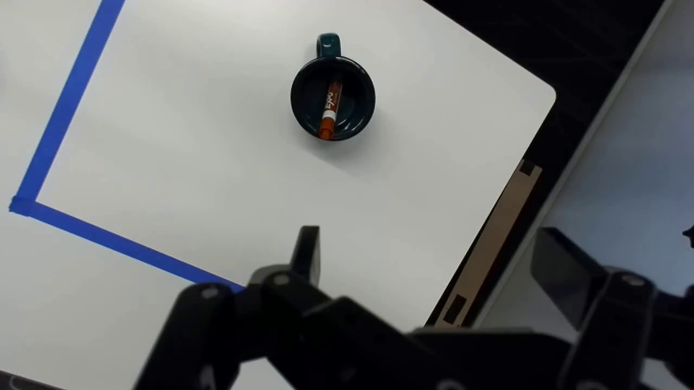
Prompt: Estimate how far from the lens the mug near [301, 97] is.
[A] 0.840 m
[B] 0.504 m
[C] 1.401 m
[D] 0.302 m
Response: B

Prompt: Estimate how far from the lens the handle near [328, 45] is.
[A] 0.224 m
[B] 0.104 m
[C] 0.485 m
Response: C

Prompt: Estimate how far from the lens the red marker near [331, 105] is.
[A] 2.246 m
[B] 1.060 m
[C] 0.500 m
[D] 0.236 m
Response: C

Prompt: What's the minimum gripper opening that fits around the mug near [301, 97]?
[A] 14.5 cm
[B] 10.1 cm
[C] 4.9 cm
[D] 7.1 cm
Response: B

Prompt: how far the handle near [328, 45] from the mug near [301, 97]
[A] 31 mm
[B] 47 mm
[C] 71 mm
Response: C

